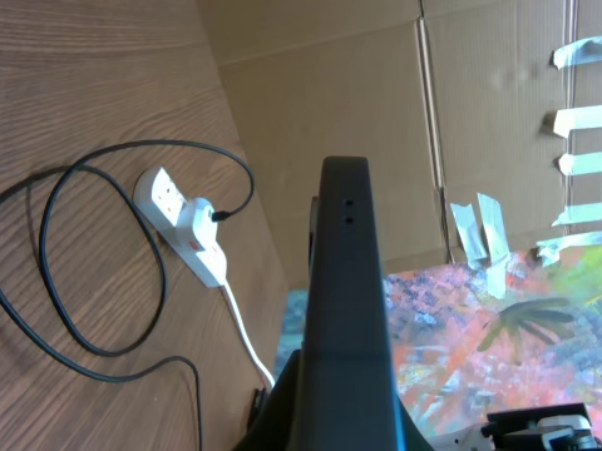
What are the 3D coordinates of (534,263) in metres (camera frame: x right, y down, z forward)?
(0.634, 0.104, 1.048)

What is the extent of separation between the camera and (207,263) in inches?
23.12

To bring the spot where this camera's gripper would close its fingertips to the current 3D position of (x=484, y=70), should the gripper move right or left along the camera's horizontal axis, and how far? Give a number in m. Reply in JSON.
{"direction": "right", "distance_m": 0.390}

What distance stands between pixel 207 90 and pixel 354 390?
2.684ft

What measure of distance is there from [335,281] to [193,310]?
0.530 metres

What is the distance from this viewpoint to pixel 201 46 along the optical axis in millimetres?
824

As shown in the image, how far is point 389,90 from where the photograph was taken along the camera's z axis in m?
0.885

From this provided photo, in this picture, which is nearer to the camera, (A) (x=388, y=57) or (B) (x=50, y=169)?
(B) (x=50, y=169)

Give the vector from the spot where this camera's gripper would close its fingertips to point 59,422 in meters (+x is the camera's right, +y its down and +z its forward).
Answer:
(-0.196, 0.121, 0.239)

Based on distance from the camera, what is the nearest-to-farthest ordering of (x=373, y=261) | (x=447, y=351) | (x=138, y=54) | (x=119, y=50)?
(x=373, y=261)
(x=119, y=50)
(x=138, y=54)
(x=447, y=351)

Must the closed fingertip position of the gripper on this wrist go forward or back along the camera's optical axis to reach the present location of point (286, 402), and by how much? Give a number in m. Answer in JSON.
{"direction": "back", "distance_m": 0.027}

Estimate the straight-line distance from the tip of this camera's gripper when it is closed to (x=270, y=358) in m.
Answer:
0.795

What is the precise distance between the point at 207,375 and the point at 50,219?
311 mm

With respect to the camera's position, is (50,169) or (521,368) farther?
(521,368)

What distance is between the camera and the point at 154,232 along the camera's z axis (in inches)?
20.53

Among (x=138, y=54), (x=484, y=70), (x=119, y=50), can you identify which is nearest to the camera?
(x=119, y=50)

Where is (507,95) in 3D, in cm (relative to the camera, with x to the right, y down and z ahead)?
(45.8, -28.8, 86.3)

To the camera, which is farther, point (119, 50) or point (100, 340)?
point (119, 50)

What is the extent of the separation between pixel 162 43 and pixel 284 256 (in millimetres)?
592

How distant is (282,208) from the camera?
40.44 inches

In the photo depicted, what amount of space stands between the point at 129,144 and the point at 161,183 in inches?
2.20

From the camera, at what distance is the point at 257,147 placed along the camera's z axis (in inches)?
38.05

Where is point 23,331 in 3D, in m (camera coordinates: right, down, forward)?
(-0.205, 0.079, 0.319)

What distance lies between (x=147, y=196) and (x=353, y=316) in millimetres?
456

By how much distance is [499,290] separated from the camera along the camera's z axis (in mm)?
1097

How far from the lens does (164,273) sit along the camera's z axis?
1.708ft

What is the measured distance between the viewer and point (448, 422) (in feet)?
4.422
